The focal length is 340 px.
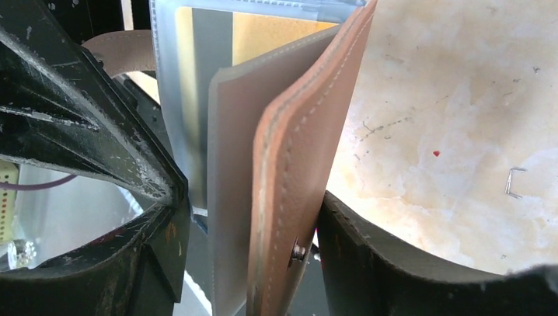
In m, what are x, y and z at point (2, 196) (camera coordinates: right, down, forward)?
(-0.624, 0.086, 0.720)

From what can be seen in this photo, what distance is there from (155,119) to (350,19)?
0.323 m

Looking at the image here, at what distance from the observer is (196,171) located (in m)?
0.126

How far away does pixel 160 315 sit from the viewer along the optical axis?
100 mm

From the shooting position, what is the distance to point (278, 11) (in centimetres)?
9.5

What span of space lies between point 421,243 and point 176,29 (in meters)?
0.177

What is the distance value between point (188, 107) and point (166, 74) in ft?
0.044

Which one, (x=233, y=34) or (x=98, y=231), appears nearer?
(x=233, y=34)

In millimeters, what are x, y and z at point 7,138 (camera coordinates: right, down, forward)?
(-107, -8, 126)

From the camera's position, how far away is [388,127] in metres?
0.211

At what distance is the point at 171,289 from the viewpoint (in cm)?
11.1

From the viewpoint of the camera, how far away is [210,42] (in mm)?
103

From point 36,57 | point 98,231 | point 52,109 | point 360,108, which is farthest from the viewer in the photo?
point 98,231

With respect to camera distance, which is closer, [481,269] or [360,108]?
[481,269]

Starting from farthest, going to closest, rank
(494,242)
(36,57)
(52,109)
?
(494,242) → (52,109) → (36,57)

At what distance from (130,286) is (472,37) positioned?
7.75 inches

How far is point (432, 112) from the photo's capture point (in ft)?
0.641

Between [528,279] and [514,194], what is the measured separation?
162 mm

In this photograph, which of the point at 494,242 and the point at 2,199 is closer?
the point at 494,242

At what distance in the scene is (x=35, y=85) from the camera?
4.37 inches

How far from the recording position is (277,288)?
0.097m

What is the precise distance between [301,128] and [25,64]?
9.8 cm

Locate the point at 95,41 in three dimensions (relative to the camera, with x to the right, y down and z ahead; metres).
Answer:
(-0.084, -0.053, 0.146)
